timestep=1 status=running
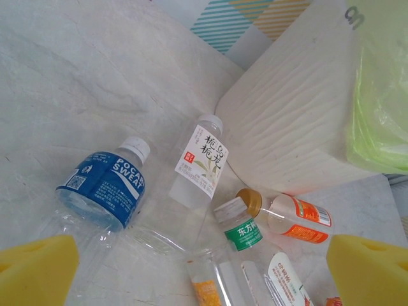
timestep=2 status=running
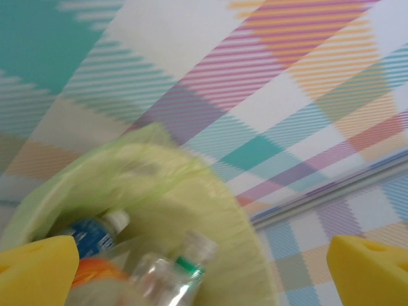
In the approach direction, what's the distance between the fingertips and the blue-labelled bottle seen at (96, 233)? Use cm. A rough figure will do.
14
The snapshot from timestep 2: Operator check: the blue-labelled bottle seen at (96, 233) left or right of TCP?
left
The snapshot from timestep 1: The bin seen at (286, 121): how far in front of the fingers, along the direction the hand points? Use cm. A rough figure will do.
22
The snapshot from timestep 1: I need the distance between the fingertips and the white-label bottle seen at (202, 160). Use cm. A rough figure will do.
20
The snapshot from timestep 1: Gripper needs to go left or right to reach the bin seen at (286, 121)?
right
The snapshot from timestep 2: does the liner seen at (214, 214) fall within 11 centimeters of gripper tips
no
